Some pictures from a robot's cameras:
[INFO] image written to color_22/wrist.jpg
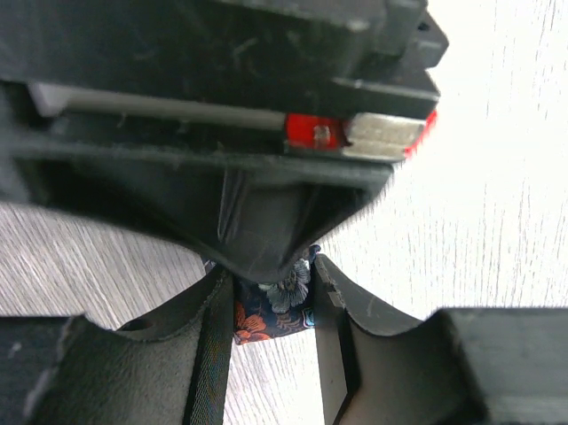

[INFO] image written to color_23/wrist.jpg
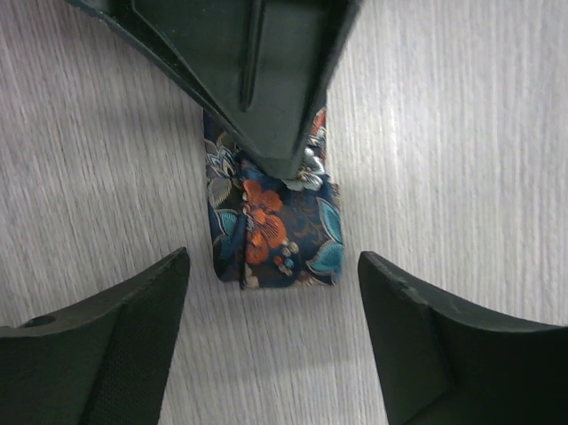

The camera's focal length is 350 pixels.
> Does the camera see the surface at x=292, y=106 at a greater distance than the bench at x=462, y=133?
No
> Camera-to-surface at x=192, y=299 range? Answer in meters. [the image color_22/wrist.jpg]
0.091
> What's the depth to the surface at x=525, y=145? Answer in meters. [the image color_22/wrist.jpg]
0.154
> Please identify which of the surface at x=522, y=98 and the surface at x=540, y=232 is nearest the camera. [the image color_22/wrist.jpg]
surface at x=522, y=98
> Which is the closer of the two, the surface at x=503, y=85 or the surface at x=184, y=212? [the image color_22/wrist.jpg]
surface at x=184, y=212
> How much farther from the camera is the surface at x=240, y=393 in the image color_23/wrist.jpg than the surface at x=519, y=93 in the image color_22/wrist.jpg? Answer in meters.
0.033
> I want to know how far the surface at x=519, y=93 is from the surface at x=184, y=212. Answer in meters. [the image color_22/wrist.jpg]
0.145
